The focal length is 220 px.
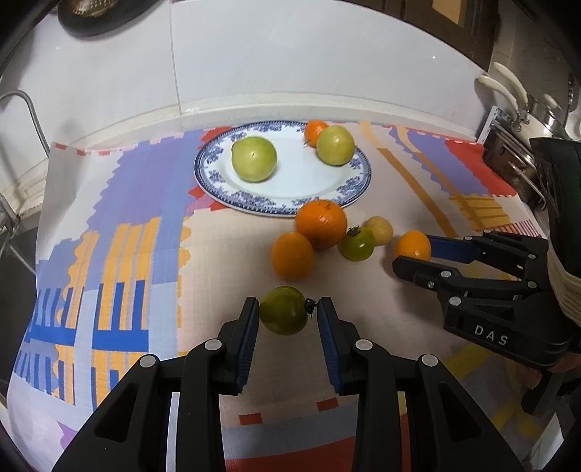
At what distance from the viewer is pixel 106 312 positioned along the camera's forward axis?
5.50 inches

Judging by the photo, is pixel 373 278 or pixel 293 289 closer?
pixel 293 289

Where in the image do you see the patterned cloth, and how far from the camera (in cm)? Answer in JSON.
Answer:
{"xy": [120, 236], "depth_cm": 18.9}

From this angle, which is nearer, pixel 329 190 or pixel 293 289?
pixel 293 289

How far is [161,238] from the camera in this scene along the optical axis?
0.623ft

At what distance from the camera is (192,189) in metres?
0.234

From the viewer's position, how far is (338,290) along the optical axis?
169 millimetres

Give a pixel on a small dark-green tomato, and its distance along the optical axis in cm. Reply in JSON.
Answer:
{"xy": [283, 315], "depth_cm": 11.3}

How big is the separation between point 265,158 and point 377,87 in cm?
29.4

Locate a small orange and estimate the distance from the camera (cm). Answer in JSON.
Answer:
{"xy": [314, 130], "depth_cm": 27.3}

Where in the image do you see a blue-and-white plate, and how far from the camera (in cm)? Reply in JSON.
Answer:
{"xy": [208, 174], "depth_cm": 23.3}

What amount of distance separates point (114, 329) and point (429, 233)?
1.058 feet

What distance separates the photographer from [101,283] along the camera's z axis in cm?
15.5

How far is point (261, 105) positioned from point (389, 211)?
256mm

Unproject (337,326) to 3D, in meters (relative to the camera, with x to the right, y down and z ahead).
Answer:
(0.021, 0.033, 0.087)

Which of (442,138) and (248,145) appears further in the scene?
(442,138)

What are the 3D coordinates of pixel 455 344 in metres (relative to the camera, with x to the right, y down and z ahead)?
(0.145, 0.085, 0.139)

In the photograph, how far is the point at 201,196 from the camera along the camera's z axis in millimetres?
228

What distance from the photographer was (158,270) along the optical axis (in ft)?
0.557

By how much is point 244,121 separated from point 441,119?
44.7 cm

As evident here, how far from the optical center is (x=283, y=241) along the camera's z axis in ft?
0.532
